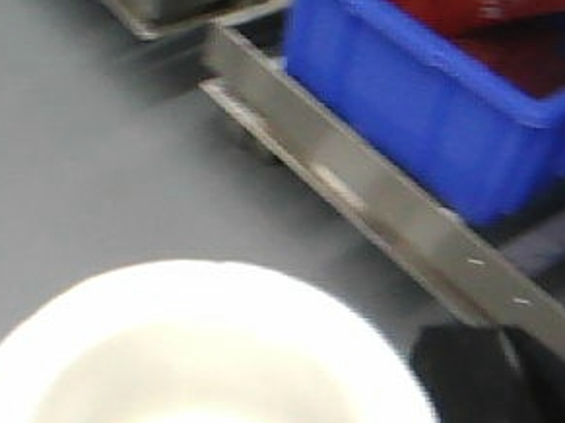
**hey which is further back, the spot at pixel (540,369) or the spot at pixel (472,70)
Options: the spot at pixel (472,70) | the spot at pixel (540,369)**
the spot at pixel (472,70)

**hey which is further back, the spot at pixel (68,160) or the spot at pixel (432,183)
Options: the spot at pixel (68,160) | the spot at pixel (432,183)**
the spot at pixel (68,160)

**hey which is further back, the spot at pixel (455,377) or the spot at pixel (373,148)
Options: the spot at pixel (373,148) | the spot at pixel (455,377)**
the spot at pixel (373,148)

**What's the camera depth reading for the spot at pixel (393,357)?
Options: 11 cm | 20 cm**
11 cm

